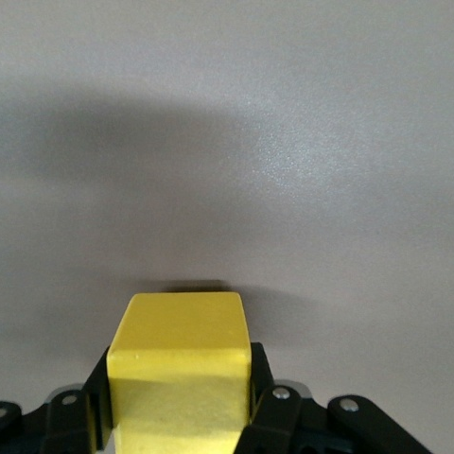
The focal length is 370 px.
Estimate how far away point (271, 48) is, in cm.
15.6
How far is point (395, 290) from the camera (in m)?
0.18
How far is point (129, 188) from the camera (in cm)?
16.7
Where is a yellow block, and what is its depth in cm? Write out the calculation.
Pixel: (180, 350)
Edges: (108, 373), (249, 373)
Span in pixels = 249 − 108 = 141 px
True span ≈ 4.8 cm
Depth = focal length × true span / span in pixels = 370 × 4.8 / 141 = 12.6 cm
